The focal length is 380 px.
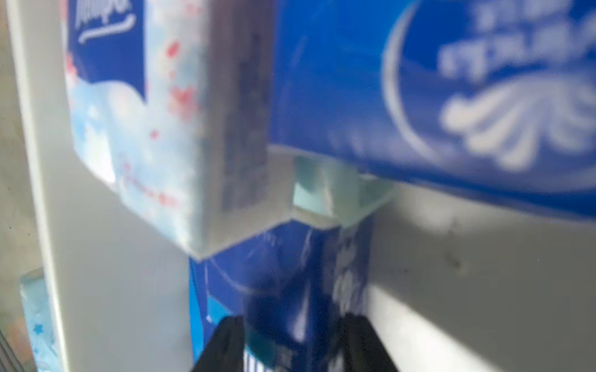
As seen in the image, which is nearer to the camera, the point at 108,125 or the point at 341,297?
the point at 108,125

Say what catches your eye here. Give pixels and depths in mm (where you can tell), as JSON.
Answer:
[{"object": "pink-and-white packet", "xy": [132, 27], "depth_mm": 52}, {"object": "dark blue packet", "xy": [273, 271], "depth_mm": 90}, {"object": "larger-looking blue packet", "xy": [543, 37]}]

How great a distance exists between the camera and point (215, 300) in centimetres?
10.7

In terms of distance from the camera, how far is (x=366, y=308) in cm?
11.5

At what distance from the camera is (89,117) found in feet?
0.218

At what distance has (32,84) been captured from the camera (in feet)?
0.251

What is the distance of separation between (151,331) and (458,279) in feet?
0.283

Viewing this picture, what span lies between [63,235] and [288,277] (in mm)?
55

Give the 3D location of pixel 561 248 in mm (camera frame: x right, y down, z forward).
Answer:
(54, 11, 85)

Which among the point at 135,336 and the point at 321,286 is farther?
the point at 135,336

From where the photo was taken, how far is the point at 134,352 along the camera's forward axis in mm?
115

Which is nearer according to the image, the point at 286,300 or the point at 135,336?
the point at 286,300

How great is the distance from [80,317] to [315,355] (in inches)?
2.38

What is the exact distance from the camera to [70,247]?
9.3 cm

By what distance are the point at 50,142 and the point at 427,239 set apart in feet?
0.304

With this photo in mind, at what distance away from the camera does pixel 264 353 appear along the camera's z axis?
9.7cm

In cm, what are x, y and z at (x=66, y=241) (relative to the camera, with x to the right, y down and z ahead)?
(-5.6, 1.2, 9.2)

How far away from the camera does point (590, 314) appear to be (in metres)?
0.086
